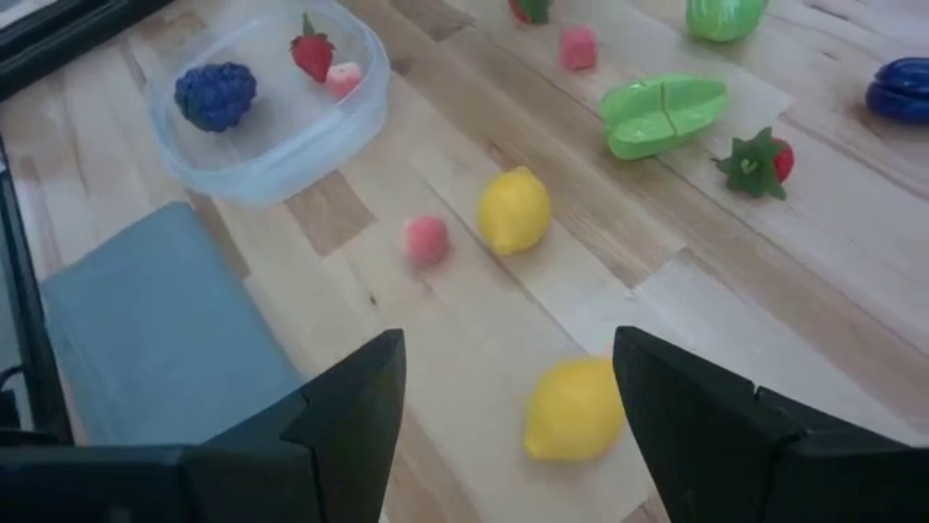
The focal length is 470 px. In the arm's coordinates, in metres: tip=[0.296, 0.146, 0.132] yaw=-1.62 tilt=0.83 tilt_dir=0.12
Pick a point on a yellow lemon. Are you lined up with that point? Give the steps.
Yellow lemon: pixel (576, 411)
Going straight down, the gripper lands at: (536, 418)
Offset right in the image ≈ 0.018 m
Offset up in the image ≈ 0.002 m
Image right, in the arm's axes = (cos(yaw), sin(yaw)) = (cos(-1.62), sin(-1.62)) = (-0.049, -0.999)
Image up, in the arm's axes = (-sin(yaw), cos(yaw)) = (0.999, -0.049)
Move = offset right × image right + offset up × image up = 0.018 × (-0.049, -0.999) + 0.002 × (0.999, -0.049) = (0.001, -0.018) m
Target = tip + move = (0.296, 0.146) + (0.001, -0.018) = (0.297, 0.128) m
Distance to move = √(0.001² + (-0.018)²) = 0.018 m
Lined up (within 0.02 m)? 0.018 < 0.02, so yes
